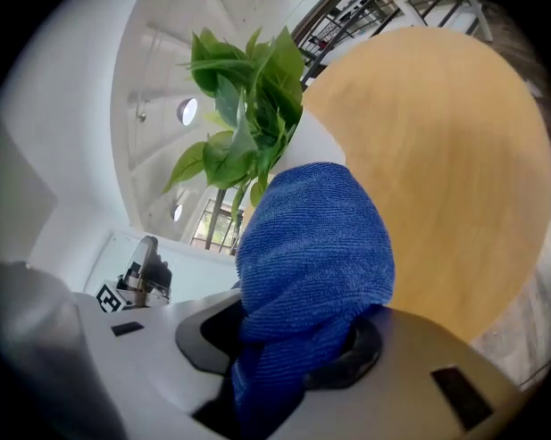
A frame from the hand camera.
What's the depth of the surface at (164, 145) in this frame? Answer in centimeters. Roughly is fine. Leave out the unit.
332
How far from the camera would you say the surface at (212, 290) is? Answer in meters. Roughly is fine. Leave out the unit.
1.52
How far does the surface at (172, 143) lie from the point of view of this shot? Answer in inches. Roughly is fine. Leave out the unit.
146
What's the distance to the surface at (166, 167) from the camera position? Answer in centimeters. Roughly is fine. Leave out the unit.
389
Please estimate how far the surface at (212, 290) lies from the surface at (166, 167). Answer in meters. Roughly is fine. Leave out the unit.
4.74
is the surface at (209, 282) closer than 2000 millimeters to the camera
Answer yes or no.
Yes.
